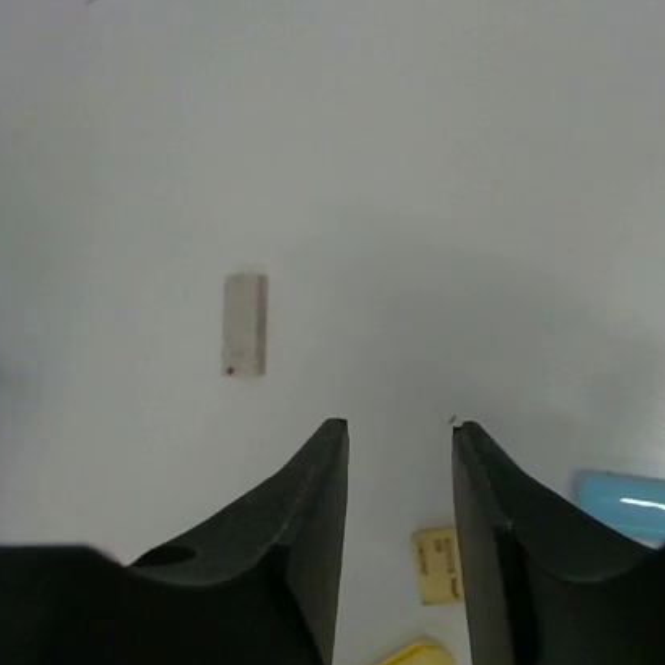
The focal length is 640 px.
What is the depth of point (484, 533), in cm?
8.6
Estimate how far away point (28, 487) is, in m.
0.383
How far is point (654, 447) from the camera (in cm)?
27.2
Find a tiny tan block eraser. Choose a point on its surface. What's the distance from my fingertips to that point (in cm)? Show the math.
Where the fingertips would meet: at (399, 435), depth ≈ 14.9 cm
Tiny tan block eraser: at (437, 554), depth ≈ 28.7 cm
Forward = object depth − fingertip depth = 28.7 − 14.9 = 13.8 cm
Right of the fingertips ≈ 1.5 cm
Down from the fingertips ≈ 7.4 cm
Straight-line distance = √(forward² + right² + down²) = √(13.8² + 1.5² + 7.4²) = 15.7 cm
